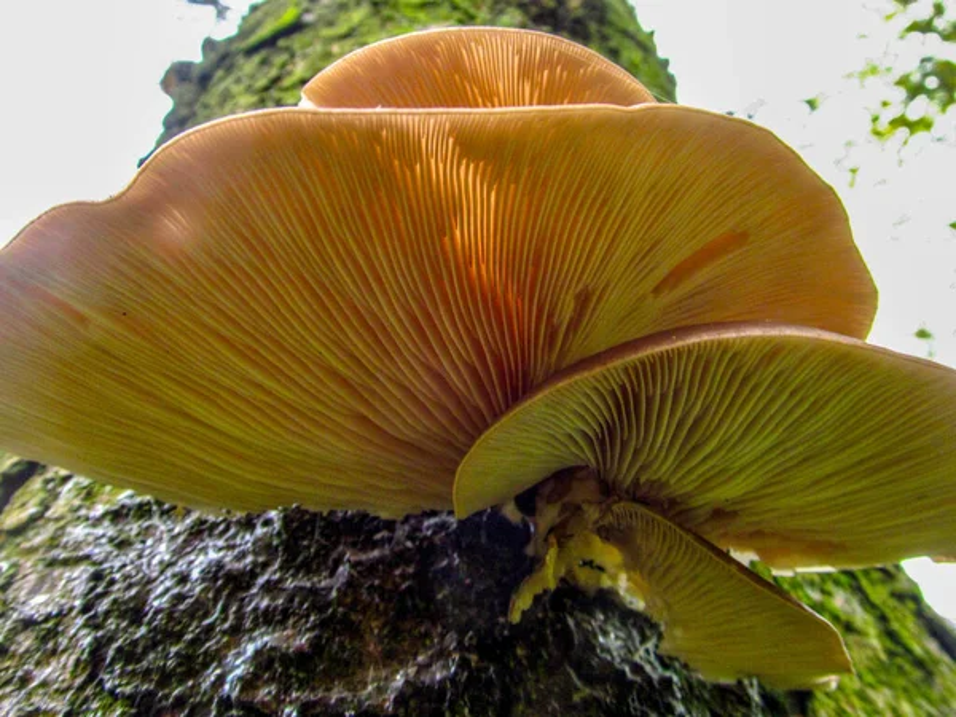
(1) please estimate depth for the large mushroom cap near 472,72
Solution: Around 17.9 cm
